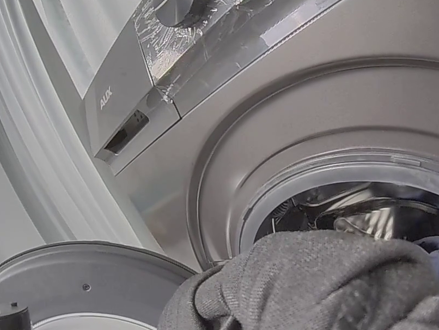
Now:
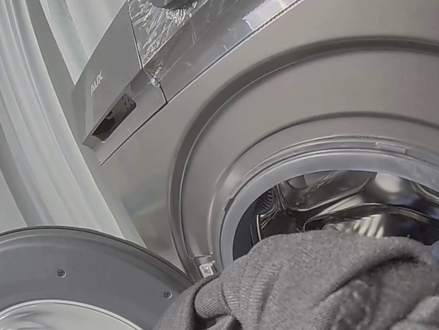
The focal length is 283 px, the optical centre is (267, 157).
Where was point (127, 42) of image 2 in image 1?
[135, 59]
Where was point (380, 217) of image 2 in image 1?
[389, 211]
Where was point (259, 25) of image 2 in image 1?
[273, 43]
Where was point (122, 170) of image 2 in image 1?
[137, 182]
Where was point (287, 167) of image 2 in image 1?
[305, 179]
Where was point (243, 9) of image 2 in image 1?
[256, 27]
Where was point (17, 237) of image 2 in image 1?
[39, 254]
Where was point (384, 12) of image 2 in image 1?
[398, 31]
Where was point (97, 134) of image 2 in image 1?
[110, 147]
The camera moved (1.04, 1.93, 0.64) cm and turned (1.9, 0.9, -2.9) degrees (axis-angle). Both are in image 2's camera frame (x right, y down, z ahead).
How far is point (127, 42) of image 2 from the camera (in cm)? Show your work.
Match in image 1: (135, 59)
Lens distortion: too large to triangulate
Depth ~ 25.6 cm
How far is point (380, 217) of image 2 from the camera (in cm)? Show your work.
Match in image 1: (389, 211)
Lens distortion: too large to triangulate
Depth ~ 52.9 cm
